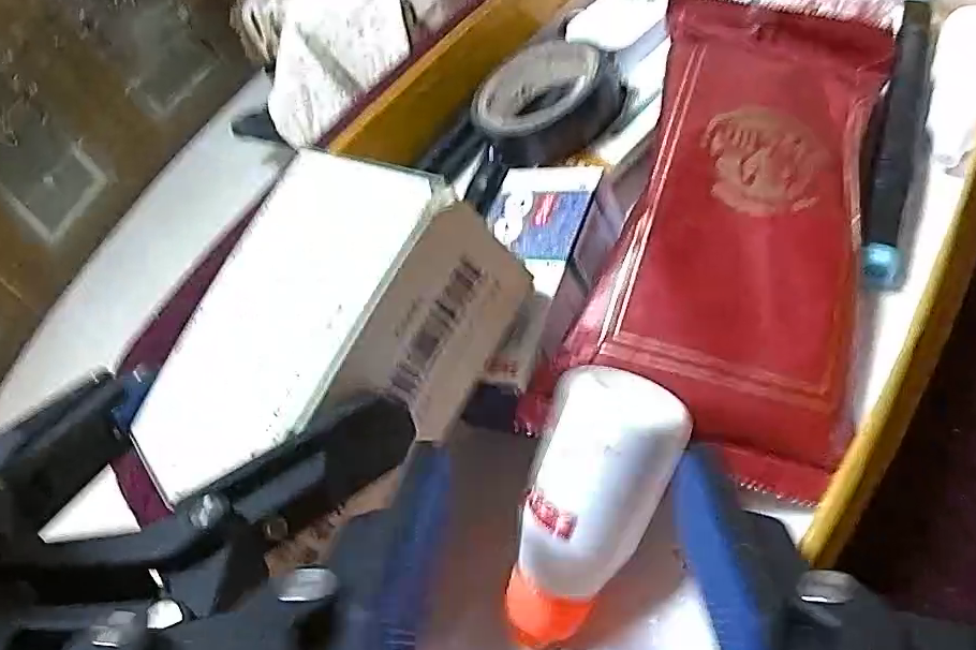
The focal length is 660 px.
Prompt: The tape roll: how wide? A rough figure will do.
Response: 53 mm

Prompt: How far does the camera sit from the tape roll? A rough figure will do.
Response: 235 mm

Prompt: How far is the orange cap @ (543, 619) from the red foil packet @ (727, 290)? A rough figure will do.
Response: 85 mm

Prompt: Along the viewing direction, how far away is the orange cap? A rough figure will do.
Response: 131 mm

